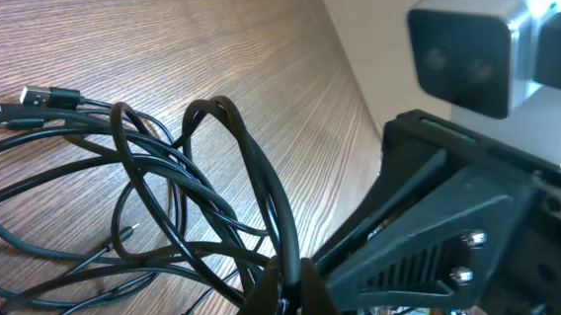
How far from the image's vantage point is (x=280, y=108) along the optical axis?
464 millimetres

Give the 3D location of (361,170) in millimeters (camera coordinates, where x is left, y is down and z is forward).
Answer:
(-184, 29, 717)

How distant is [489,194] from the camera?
11.2 cm

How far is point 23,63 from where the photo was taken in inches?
7.85

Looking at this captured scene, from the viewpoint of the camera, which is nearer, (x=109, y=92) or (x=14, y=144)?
(x=14, y=144)

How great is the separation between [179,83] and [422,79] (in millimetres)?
235

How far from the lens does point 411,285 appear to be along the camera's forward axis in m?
0.129

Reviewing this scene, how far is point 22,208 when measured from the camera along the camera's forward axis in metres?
0.180

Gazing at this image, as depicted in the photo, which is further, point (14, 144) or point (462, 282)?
point (14, 144)

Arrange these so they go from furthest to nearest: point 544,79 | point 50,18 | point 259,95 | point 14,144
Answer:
point 259,95 > point 50,18 > point 14,144 > point 544,79

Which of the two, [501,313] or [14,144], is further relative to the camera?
[14,144]

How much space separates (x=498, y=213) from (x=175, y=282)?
0.221m

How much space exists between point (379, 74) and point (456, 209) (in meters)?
0.800

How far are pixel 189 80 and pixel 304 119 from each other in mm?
243

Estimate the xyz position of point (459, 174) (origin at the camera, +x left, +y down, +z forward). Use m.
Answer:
(-0.071, 0.007, 0.123)

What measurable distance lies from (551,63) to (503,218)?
0.182ft

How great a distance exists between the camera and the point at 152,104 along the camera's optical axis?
27.3 centimetres

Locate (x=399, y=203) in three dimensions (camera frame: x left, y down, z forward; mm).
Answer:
(-49, 19, 129)

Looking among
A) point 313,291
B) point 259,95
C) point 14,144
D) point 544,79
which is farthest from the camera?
point 259,95

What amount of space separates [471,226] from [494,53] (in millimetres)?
61

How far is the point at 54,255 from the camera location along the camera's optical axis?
18.4cm

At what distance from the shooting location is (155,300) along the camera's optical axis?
229 millimetres

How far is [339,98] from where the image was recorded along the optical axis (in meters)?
0.708
